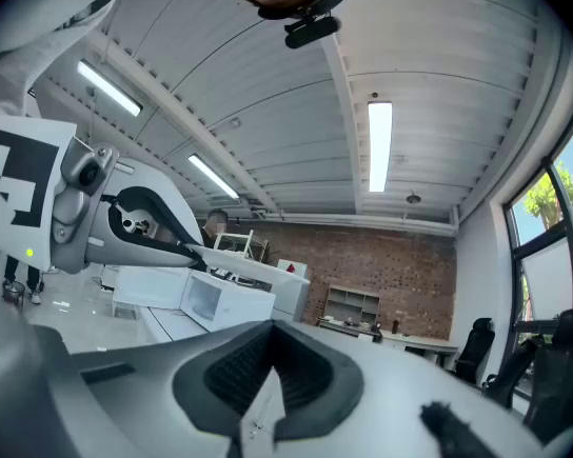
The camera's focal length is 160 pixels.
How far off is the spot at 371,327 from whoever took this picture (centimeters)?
Approximately 195.6 cm.
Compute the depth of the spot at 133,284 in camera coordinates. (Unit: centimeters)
Approximately 51.2 cm.
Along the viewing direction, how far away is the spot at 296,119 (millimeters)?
Close to 1620 mm.
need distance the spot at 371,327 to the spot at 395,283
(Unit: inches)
Approximately 32.1 in.
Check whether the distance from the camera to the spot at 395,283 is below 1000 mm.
no
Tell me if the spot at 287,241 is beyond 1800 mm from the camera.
yes
